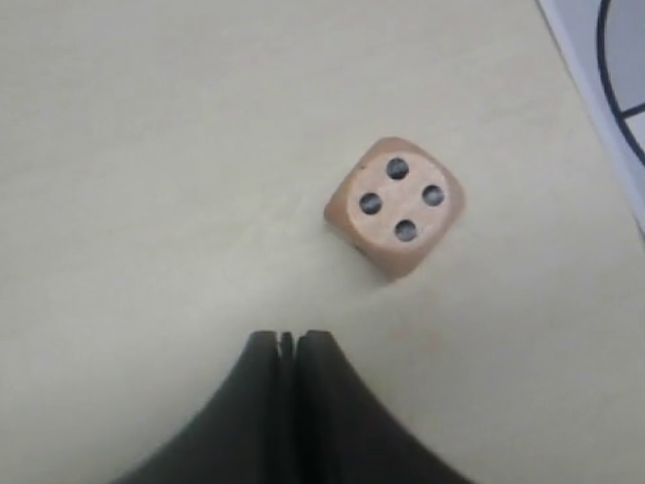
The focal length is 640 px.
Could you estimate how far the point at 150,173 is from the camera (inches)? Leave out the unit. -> 7.9
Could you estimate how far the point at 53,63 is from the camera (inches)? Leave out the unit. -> 8.0
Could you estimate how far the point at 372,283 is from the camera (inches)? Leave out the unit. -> 7.6
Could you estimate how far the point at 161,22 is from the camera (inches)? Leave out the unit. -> 8.1
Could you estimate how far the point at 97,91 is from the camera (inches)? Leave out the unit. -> 8.0
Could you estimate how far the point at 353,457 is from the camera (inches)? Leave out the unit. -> 2.9
